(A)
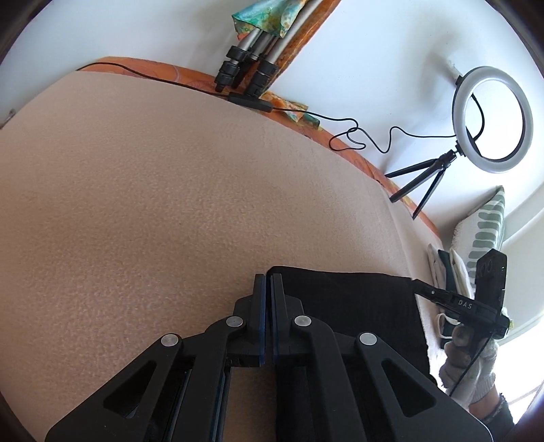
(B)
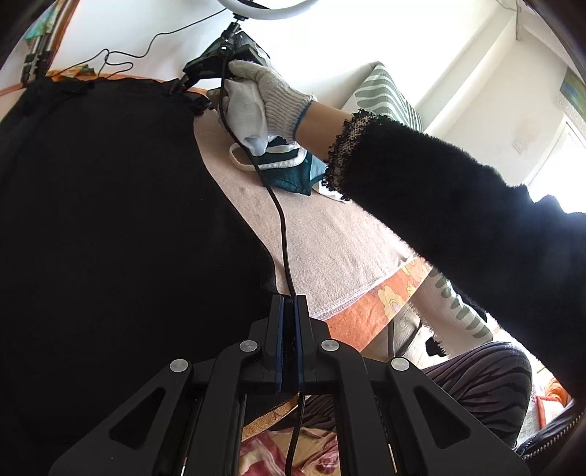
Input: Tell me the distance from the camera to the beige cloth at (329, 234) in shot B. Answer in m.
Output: 0.262 metres
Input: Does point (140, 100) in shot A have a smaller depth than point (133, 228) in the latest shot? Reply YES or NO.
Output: NO
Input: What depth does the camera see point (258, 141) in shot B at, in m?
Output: 0.200 metres
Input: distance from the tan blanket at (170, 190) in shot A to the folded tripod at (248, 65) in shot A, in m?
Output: 0.241 metres
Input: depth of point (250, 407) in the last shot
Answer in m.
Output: 0.095 metres
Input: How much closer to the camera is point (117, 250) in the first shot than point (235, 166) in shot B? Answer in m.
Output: 0.145 metres
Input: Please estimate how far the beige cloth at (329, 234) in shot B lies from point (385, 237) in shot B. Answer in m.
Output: 0.165 metres
